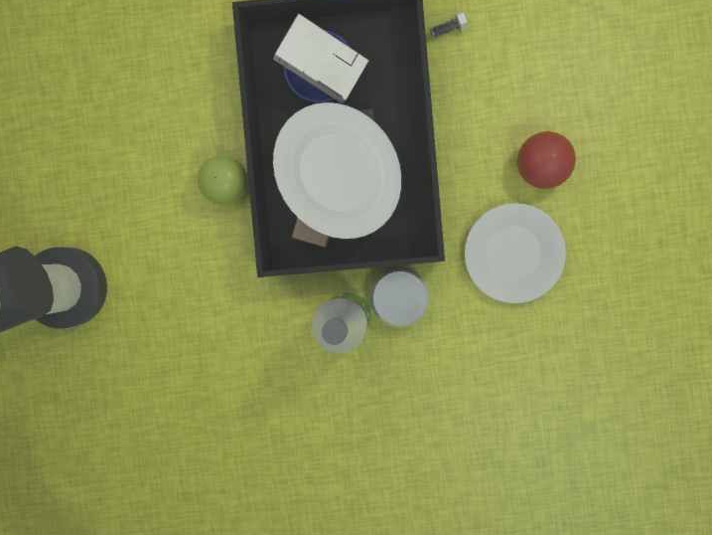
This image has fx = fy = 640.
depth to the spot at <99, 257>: 98.5 centimeters
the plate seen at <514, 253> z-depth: 94.1 centimeters
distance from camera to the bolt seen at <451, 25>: 92.3 centimeters
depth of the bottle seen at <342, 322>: 75.3 centimeters
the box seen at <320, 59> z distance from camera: 86.9 centimeters
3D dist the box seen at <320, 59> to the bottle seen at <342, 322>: 36.5 centimeters
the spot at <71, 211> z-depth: 98.6 centimeters
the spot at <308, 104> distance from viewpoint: 95.6 centimeters
